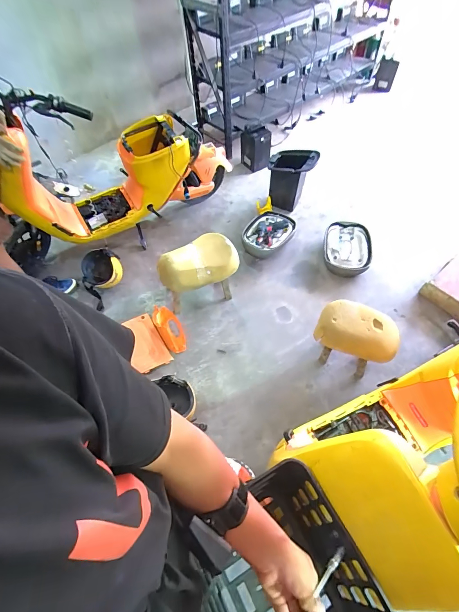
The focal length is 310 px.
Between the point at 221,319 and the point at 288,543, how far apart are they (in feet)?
4.182

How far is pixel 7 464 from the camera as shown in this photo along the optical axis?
172mm

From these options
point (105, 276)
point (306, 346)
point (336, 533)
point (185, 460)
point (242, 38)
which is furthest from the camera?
point (242, 38)

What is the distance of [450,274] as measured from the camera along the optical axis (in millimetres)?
1677

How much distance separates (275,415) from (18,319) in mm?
1369

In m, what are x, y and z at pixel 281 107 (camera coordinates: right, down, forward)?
(0.402, -1.543, 2.411)

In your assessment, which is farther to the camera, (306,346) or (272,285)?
(272,285)

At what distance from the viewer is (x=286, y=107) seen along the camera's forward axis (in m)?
2.439

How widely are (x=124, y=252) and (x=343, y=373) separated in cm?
146.4

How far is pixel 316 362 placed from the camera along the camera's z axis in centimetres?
150.5

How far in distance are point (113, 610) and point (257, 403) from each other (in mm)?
1244

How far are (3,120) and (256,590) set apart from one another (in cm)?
167.3

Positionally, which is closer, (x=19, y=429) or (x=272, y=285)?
(x=19, y=429)

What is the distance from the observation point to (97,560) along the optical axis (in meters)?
0.220

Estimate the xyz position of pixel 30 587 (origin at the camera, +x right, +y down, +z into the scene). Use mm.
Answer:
(-112, 158, 175)

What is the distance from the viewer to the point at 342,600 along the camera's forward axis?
22.76 inches

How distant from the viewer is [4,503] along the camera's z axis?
16.7cm

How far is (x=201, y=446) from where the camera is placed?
1.326ft

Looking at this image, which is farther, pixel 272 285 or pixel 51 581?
pixel 272 285

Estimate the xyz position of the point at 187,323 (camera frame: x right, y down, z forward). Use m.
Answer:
(-0.229, 0.097, 1.695)

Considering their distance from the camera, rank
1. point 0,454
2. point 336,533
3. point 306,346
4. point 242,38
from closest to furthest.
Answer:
point 0,454
point 336,533
point 306,346
point 242,38

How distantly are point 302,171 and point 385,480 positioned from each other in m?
1.712

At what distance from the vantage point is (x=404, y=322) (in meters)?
1.654
